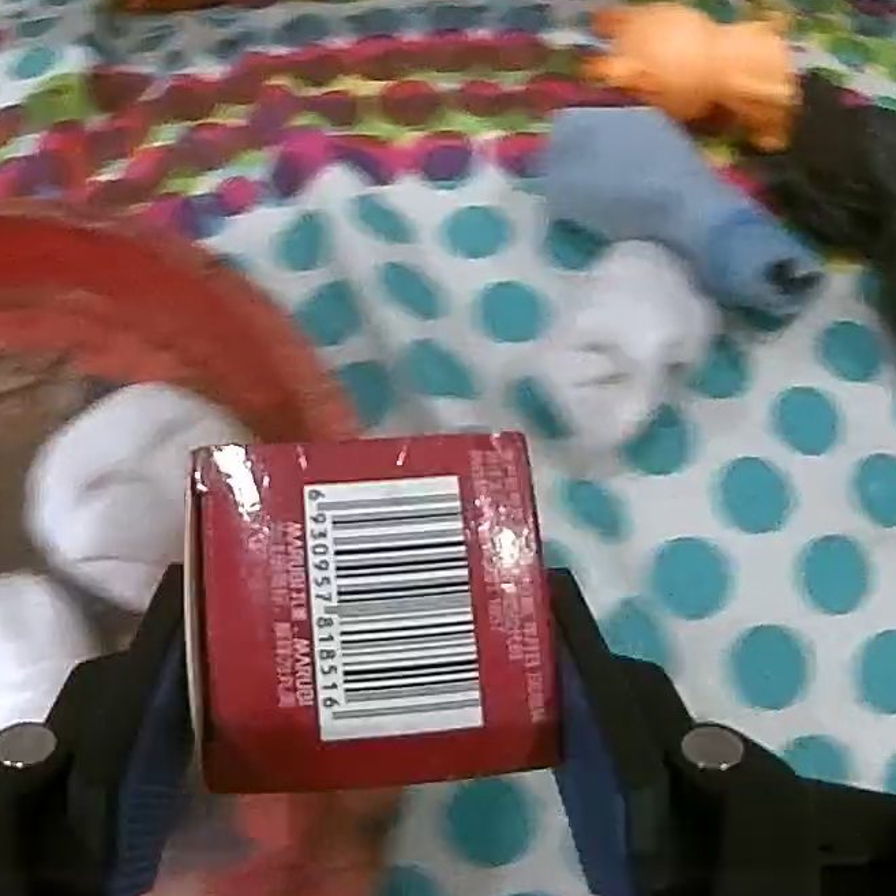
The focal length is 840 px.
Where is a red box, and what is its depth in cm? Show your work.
Position in the image: (368, 585)
Opposite edges: (186, 622), (546, 604)
Span in pixels = sqrt((546 - 186)^2 + (622 - 604)^2) = 360 px
Real span: about 4.4 cm
Distance from the camera = focal length * real span / span in pixels = 840 * 4.4 / 360 = 10.3 cm
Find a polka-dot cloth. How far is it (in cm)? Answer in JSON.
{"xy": [884, 573], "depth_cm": 20.4}
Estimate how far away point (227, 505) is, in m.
0.101
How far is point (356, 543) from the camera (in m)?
0.101
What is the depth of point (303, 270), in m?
0.290
